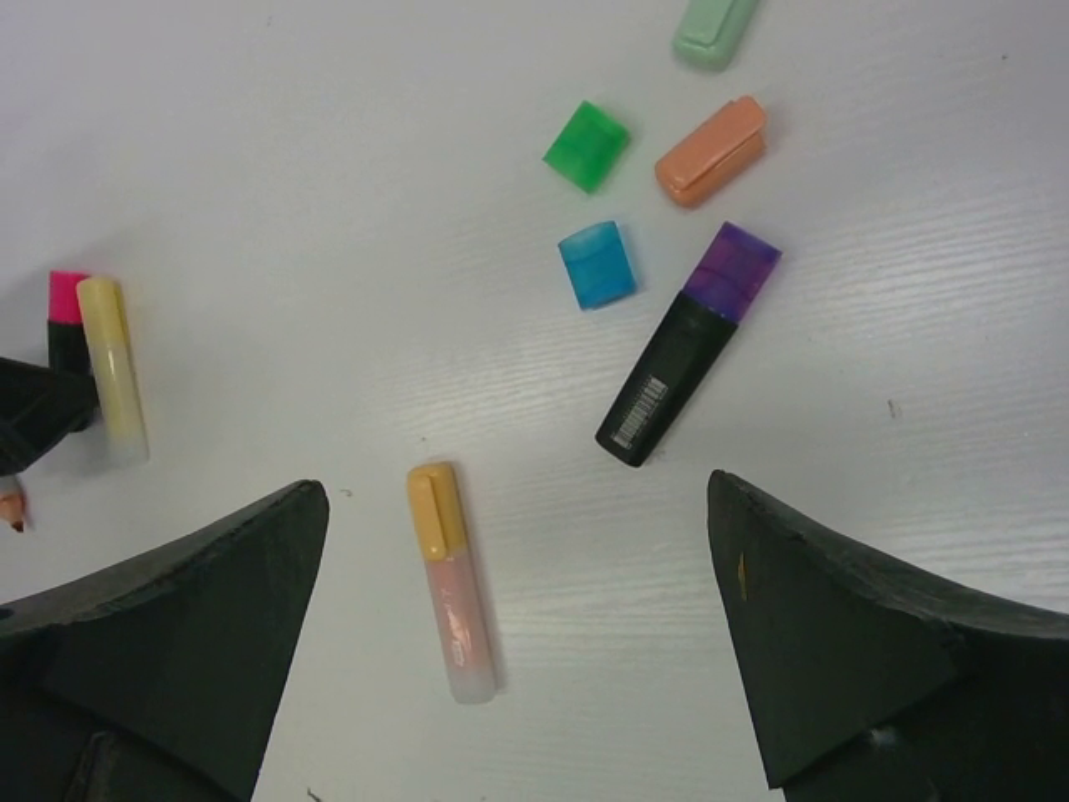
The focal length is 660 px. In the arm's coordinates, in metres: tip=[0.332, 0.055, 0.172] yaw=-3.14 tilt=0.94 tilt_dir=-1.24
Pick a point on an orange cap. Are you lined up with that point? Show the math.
Orange cap: pixel (725, 142)
Where the gripper would land if lowered vertically: (666, 446)
Offset right in the image ≈ 0.029 m
Offset up in the image ≈ 0.118 m
Image right, in the arm's axes = (cos(yaw), sin(yaw)) = (cos(-3.14), sin(-3.14)) = (-1.000, -0.002)
Image up, in the arm's axes = (-sin(yaw), cos(yaw)) = (0.002, -1.000)
Move = offset right × image right + offset up × image up = 0.029 × (-1.000, -0.002) + 0.118 × (0.002, -1.000) = (-0.029, -0.118) m
Goal = tip + move = (0.332, 0.055) + (-0.029, -0.118) = (0.303, -0.063) m
Length of the move = √((-0.029)² + (-0.118)²) = 0.122 m
Lined up (within 0.02 m)? 0.122 ≥ 0.02, so no
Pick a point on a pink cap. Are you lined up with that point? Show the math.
Pink cap: pixel (64, 309)
Where the gripper would land if lowered vertically: (666, 446)
Offset right in the image ≈ -0.374 m
Offset up in the image ≈ 0.082 m
Image right, in the arm's axes = (cos(yaw), sin(yaw)) = (cos(-3.14), sin(-3.14)) = (-1.000, -0.002)
Image up, in the arm's axes = (-sin(yaw), cos(yaw)) = (0.002, -1.000)
Move = offset right × image right + offset up × image up = -0.374 × (-1.000, -0.002) + 0.082 × (0.002, -1.000) = (0.374, -0.081) m
Goal = tip + move = (0.332, 0.055) + (0.374, -0.081) = (0.706, -0.026) m
Length of the move = √(0.374² + (-0.081)²) = 0.383 m
Lined up (within 0.02 m)? 0.383 ≥ 0.02, so no
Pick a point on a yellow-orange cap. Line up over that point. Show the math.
Yellow-orange cap: pixel (431, 483)
Where the gripper would land if lowered vertically: (666, 446)
Offset right in the image ≈ -0.109 m
Offset up in the image ≈ -0.018 m
Image right, in the arm's axes = (cos(yaw), sin(yaw)) = (cos(-3.14), sin(-3.14)) = (-1.000, -0.002)
Image up, in the arm's axes = (-sin(yaw), cos(yaw)) = (0.002, -1.000)
Move = offset right × image right + offset up × image up = -0.109 × (-1.000, -0.002) + (-0.018) × (0.002, -1.000) = (0.109, 0.018) m
Goal = tip + move = (0.332, 0.055) + (0.109, 0.018) = (0.441, 0.073) m
Length of the move = √(0.109² + 0.018²) = 0.110 m
Lined up before the move (within 0.02 m)? 0.110 ≥ 0.02, so no
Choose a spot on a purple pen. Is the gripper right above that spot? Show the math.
Purple pen: pixel (722, 288)
Where the gripper would land if lowered vertically: (666, 446)
Offset right in the image ≈ 0.027 m
Offset up in the image ≈ 0.063 m
Image right, in the arm's axes = (cos(yaw), sin(yaw)) = (cos(-3.14), sin(-3.14)) = (-1.000, -0.002)
Image up, in the arm's axes = (-sin(yaw), cos(yaw)) = (0.002, -1.000)
Move = offset right × image right + offset up × image up = 0.027 × (-1.000, -0.002) + 0.063 × (0.002, -1.000) = (-0.027, -0.063) m
Goal = tip + move = (0.332, 0.055) + (-0.027, -0.063) = (0.305, -0.008) m
Length of the move = √((-0.027)² + (-0.063)²) = 0.069 m
Lined up (within 0.02 m)? 0.069 ≥ 0.02, so no
